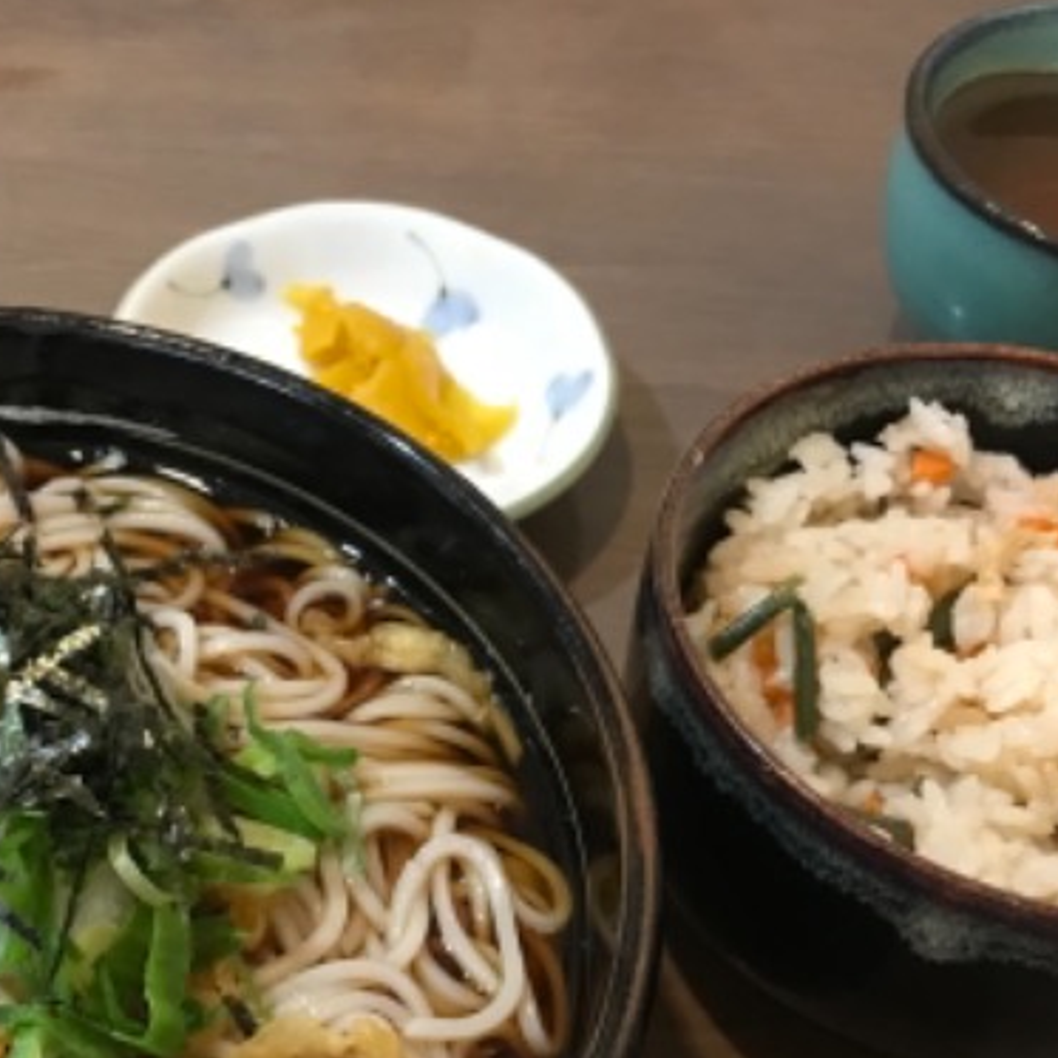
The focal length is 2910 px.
**Need the closer of the mixed rice with vegetable located at <1025, 679> and the white ceramic plate located at <429, 293> to the camera. Tell me briefly.**
The nearer one is the mixed rice with vegetable.

